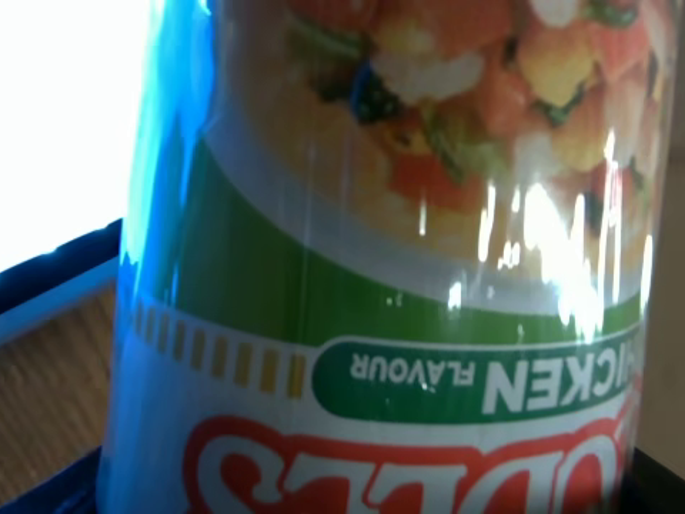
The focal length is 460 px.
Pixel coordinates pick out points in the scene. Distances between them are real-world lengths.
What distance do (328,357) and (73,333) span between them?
15.6 centimetres

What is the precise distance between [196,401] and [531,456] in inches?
1.61

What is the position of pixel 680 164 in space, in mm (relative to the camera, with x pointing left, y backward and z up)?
(-104, -137, 28)

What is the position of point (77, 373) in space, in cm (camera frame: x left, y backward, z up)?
(9.8, -17.6, -4.3)

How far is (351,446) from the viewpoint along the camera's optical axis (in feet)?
0.166

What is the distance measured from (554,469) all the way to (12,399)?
167 millimetres

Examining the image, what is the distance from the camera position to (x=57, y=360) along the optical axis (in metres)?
0.168

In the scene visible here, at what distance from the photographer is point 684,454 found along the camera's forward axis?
0.613ft

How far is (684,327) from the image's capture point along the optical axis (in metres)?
0.160

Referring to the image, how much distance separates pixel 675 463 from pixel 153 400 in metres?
0.225

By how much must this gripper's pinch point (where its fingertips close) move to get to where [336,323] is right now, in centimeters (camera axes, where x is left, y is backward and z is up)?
(0.5, 4.4, 2.7)

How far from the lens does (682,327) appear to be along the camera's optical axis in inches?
6.33

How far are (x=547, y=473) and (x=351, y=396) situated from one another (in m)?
0.028

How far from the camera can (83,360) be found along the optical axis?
0.178 meters

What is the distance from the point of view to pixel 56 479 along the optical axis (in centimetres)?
6.4

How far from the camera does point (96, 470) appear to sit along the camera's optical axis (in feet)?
0.217

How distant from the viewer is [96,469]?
0.067 m

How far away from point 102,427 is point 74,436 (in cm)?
1.2

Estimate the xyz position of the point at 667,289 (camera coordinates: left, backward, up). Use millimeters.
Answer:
(-114, -156, -11)
